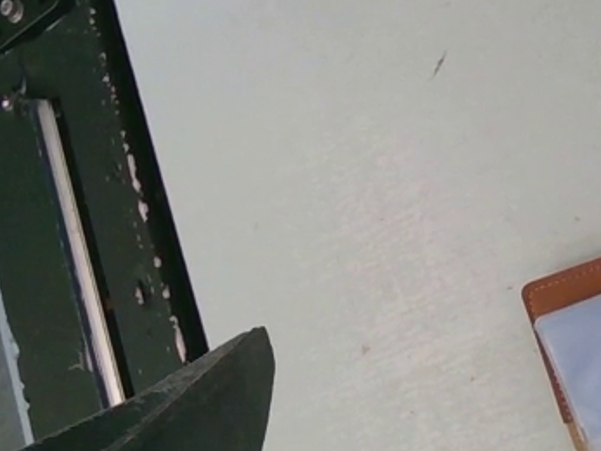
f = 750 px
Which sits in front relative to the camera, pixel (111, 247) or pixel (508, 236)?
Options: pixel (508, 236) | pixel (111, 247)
pixel (508, 236)
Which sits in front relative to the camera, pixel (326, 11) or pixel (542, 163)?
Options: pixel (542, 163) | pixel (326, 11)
pixel (542, 163)
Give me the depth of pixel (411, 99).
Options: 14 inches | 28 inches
14 inches
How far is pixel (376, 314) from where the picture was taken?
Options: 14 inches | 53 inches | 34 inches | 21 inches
14 inches
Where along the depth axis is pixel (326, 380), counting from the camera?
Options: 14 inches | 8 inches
14 inches
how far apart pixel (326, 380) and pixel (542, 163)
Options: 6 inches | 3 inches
6 inches
